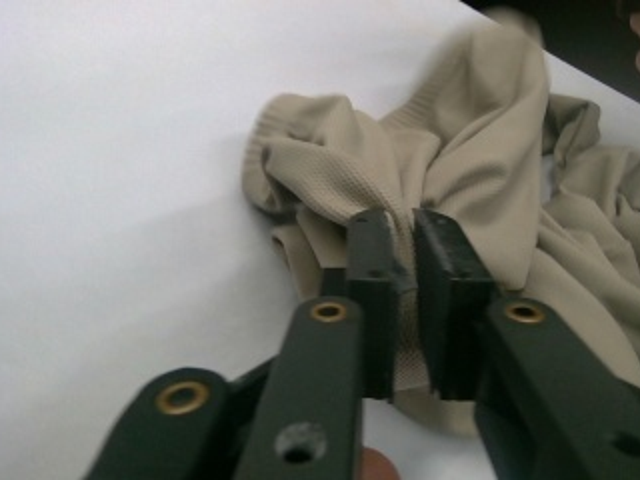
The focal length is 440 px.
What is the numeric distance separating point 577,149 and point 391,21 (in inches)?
9.19

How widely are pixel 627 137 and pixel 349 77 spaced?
25.5 cm

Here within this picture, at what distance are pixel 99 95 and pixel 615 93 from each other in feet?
1.55

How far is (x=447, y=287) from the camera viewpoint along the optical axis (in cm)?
7.9

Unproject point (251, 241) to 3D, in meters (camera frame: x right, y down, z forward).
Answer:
(-0.030, 0.001, 0.196)

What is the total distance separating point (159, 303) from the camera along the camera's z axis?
0.17 m

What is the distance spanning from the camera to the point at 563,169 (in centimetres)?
28.2

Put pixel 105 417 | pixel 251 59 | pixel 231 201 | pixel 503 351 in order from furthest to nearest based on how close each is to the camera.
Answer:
pixel 251 59
pixel 231 201
pixel 105 417
pixel 503 351

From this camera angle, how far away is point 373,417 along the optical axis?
0.15 m

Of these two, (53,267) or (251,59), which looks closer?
(53,267)

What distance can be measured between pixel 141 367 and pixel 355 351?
0.11m

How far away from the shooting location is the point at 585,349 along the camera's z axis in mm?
60

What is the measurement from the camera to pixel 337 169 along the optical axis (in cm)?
14.5

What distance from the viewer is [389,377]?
8.1 centimetres

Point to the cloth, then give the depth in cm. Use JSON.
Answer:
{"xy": [491, 211], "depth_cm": 16.0}

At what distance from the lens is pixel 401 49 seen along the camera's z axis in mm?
385

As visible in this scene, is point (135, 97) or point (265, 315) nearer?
point (265, 315)

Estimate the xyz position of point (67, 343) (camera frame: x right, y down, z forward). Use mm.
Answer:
(-83, 34, 149)
